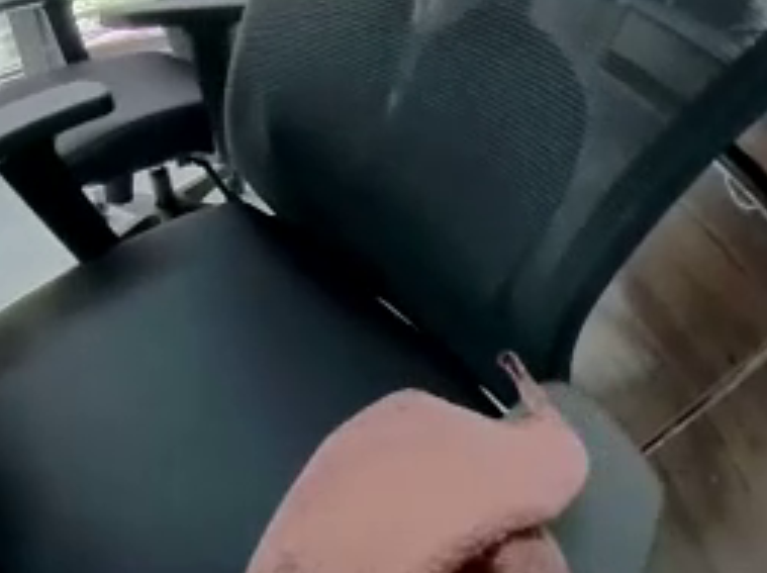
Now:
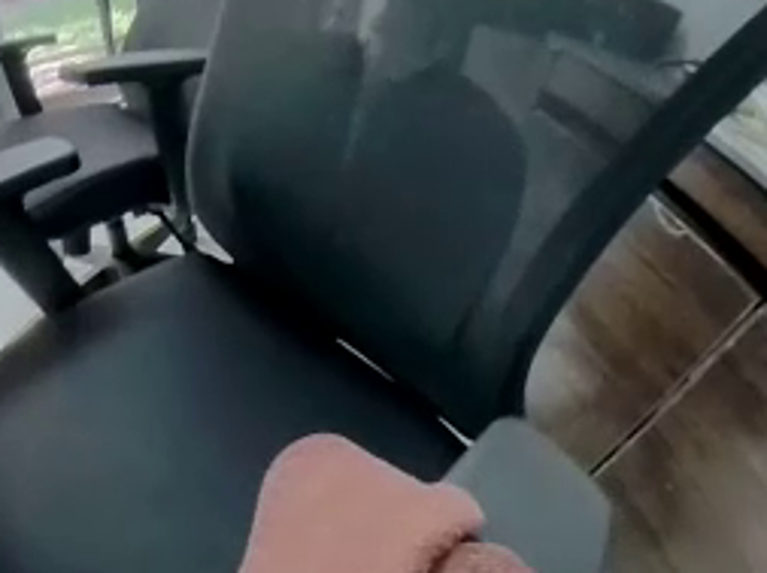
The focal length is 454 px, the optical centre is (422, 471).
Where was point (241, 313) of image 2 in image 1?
[277, 265]
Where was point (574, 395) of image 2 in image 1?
[622, 373]
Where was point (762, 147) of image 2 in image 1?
out of view
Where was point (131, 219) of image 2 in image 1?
[175, 168]
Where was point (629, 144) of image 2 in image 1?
[697, 101]
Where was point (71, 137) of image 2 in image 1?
[106, 81]
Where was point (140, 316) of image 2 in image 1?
[174, 264]
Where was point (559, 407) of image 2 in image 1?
[606, 384]
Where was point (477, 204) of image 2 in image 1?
[530, 158]
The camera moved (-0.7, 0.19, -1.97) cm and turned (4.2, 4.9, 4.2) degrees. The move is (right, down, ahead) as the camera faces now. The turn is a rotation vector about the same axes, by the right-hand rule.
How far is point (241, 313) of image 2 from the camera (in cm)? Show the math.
Match in image 1: (277, 265)
Lens distortion: too large to triangulate
Depth ≈ 50.8 cm
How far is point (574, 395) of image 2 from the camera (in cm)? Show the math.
Match in image 1: (622, 373)
Lens distortion: too large to triangulate
Depth ≈ 63.6 cm
